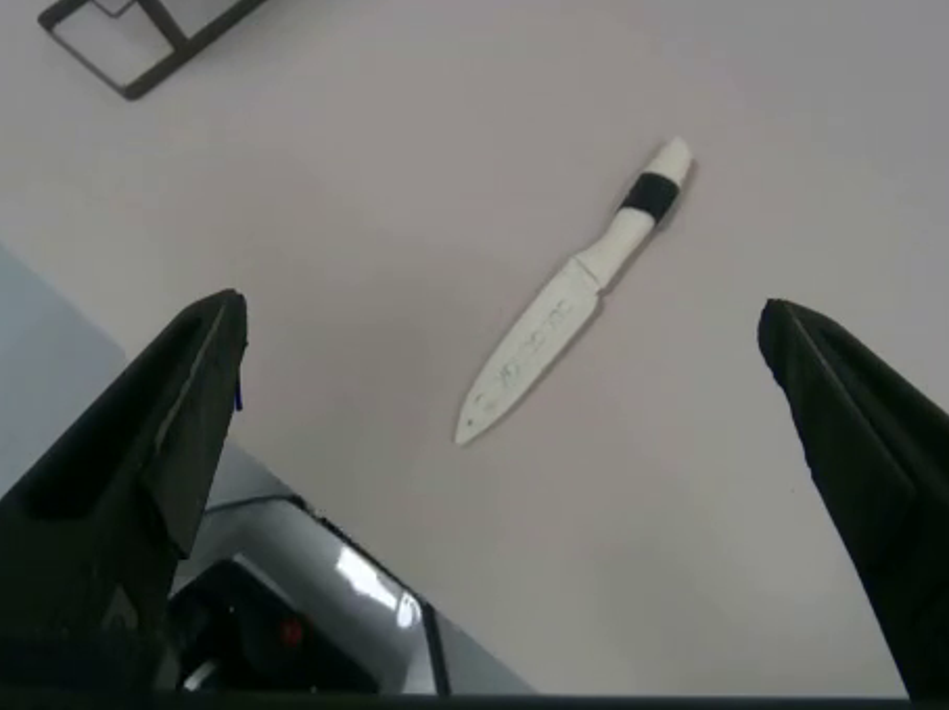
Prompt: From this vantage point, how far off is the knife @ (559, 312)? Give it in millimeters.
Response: Approximately 334mm.

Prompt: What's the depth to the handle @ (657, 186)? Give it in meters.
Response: About 0.34m.

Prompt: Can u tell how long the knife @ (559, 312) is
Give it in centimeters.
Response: I'd say 19cm.

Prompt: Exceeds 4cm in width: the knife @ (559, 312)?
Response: no

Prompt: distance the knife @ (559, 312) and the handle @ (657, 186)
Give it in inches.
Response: It comes to 3in.

